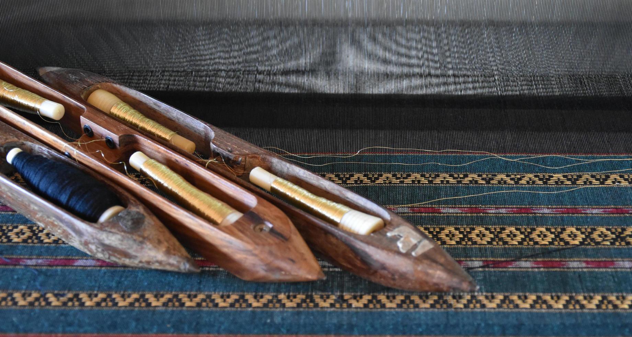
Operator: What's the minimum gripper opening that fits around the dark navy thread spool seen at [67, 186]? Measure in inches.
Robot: The dark navy thread spool seen at [67, 186]: about 1.1in.
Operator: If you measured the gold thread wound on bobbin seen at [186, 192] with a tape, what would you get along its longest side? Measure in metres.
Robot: About 0.074m, I think.
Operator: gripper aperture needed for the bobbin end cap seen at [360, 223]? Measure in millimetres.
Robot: Best guess: 15mm.
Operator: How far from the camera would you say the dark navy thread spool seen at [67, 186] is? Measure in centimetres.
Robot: That's 66.7cm.
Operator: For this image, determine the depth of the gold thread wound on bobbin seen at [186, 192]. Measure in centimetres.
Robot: 67.1cm from the camera.
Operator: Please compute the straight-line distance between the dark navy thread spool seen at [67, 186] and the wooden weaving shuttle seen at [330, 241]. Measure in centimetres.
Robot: Straight line: 19.1cm.
